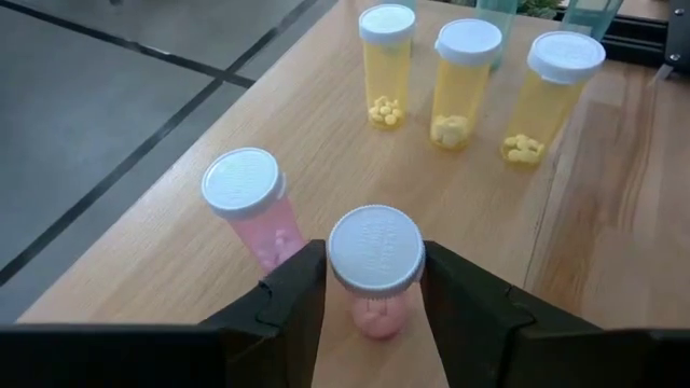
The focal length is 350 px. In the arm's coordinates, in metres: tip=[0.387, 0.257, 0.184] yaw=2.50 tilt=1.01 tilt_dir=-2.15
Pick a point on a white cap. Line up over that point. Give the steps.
White cap: pixel (374, 240)
Going straight down, the gripper lands at: (379, 257)
Offset right in the image: about 0.000 m
Offset up in the image: about -0.003 m
Image right, in the arm's axes = (cos(yaw), sin(yaw)) = (cos(2.50), sin(2.50)) = (-0.801, 0.598)
Image up, in the arm's axes = (-sin(yaw), cos(yaw)) = (-0.598, -0.801)
Move = offset right * image right + offset up * image up = 0.000 * (-0.801, 0.598) + (-0.003) * (-0.598, -0.801) = (0.002, 0.002) m
Goal = tip + move = (0.387, 0.257) + (0.002, 0.002) = (0.389, 0.259) m
Distance to move = sqrt(0.002^2 + 0.002^2) = 0.003 m
Lined up before moving (within 0.02 m)? 0.003 < 0.02, so yes
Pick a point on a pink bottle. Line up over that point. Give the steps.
Pink bottle: pixel (243, 184)
Going straight down, the gripper lands at: (379, 257)
Offset right in the image: about -0.043 m
Offset up in the image: about 0.022 m
Image right, in the arm's axes = (cos(yaw), sin(yaw)) = (cos(2.50), sin(2.50)) = (-0.801, 0.598)
Image up, in the arm's axes = (-sin(yaw), cos(yaw)) = (-0.598, -0.801)
Move = offset right * image right + offset up * image up = -0.043 * (-0.801, 0.598) + 0.022 * (-0.598, -0.801) = (0.021, -0.043) m
Goal = tip + move = (0.387, 0.257) + (0.021, -0.043) = (0.408, 0.214) m
Distance to move = sqrt(0.021^2 + (-0.043)^2) = 0.048 m
Lined up before moving (within 0.02 m)? 0.048 >= 0.02, so no
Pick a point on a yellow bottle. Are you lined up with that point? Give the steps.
Yellow bottle: pixel (386, 21)
Going straight down, the gripper lands at: (379, 257)
Offset right in the image: about 0.011 m
Offset up in the image: about 0.113 m
Image right, in the arm's axes = (cos(yaw), sin(yaw)) = (cos(2.50), sin(2.50)) = (-0.801, 0.598)
Image up, in the arm's axes = (-sin(yaw), cos(yaw)) = (-0.598, -0.801)
Move = offset right * image right + offset up * image up = 0.011 * (-0.801, 0.598) + 0.113 * (-0.598, -0.801) = (-0.076, -0.084) m
Goal = tip + move = (0.387, 0.257) + (-0.076, -0.084) = (0.311, 0.173) m
Distance to move = sqrt((-0.076)^2 + (-0.084)^2) = 0.113 m
Lined up (within 0.02 m)? 0.113 >= 0.02, so no
